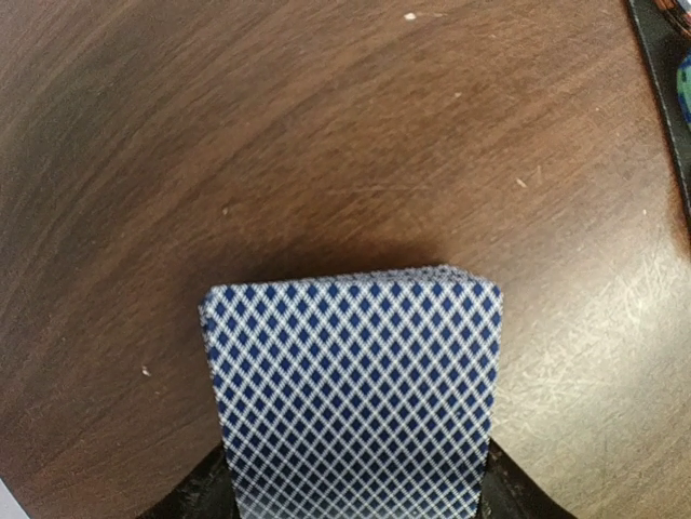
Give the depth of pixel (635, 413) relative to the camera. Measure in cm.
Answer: It's 9.2 cm away.
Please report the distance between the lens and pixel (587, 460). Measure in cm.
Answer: Pixel (587, 460) sits about 9.4 cm away.
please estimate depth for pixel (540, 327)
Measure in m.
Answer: The camera is 0.091 m from pixel (540, 327).
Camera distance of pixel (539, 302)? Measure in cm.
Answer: Roughly 9.0 cm.
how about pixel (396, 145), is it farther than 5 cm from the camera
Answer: Yes.
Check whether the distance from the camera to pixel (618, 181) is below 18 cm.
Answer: Yes.
